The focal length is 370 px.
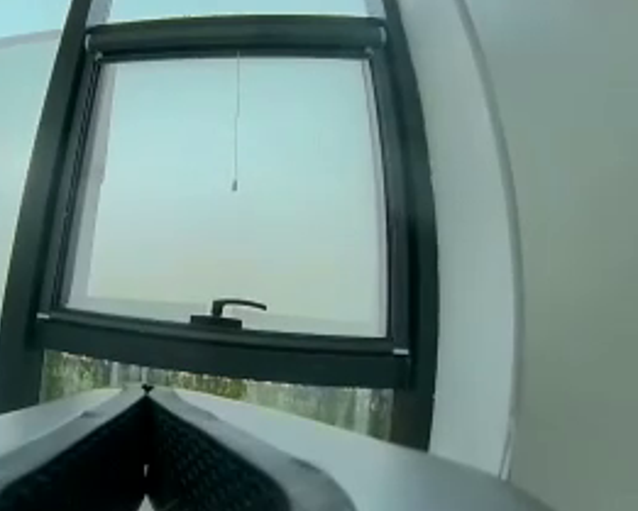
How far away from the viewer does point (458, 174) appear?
0.78m

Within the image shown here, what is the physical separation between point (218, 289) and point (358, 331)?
33.7 cm

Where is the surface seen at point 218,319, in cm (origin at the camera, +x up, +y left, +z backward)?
(-14.6, 21.4, -81.4)

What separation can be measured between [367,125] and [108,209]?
2.383 ft

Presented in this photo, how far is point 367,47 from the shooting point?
3.164 feet

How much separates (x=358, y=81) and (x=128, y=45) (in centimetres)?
65.8

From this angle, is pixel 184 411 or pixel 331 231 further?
pixel 331 231

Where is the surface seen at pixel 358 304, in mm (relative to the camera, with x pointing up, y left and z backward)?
(-113, -92, -922)

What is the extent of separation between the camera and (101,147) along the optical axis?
847 millimetres

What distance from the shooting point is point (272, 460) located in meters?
0.08

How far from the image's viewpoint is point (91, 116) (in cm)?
81.1

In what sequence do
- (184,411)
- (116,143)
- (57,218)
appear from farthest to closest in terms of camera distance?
(116,143)
(57,218)
(184,411)

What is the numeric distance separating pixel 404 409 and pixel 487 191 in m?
0.47

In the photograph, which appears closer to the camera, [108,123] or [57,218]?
[57,218]

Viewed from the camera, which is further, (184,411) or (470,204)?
(470,204)

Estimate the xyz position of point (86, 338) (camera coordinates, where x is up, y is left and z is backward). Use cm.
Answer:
(-20.7, 49.9, -71.4)

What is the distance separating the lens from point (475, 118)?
697 millimetres

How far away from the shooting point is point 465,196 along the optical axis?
0.75m

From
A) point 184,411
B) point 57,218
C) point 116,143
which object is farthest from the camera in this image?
point 116,143

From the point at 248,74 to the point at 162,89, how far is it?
251 millimetres

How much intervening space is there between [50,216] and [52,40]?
0.67 m

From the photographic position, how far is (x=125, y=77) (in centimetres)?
89.8

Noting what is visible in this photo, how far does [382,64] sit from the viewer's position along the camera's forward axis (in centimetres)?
95.9
